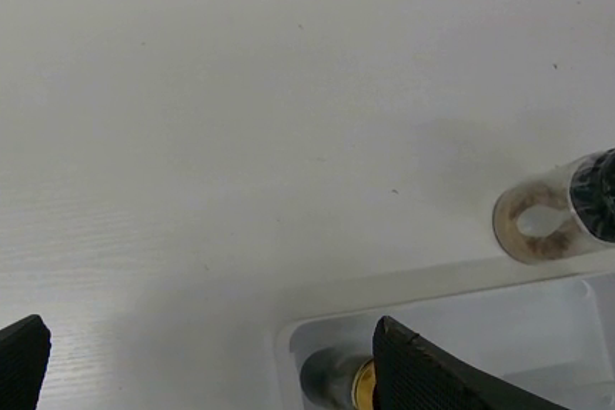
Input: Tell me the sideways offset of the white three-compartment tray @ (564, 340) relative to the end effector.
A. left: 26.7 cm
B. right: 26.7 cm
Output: B
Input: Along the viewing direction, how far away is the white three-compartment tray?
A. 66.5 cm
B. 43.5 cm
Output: B
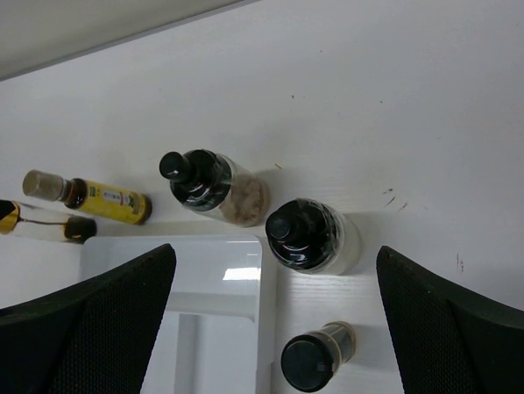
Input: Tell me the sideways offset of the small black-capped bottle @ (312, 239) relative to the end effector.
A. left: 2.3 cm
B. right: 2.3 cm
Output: B
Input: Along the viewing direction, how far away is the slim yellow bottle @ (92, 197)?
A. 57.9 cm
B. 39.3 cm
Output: B
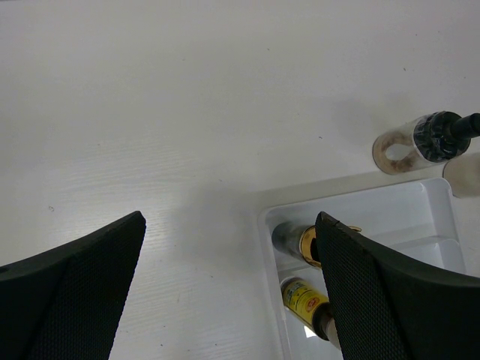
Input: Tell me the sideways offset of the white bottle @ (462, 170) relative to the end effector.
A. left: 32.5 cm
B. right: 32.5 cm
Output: B
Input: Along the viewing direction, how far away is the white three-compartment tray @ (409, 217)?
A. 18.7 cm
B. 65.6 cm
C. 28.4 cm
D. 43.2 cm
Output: D
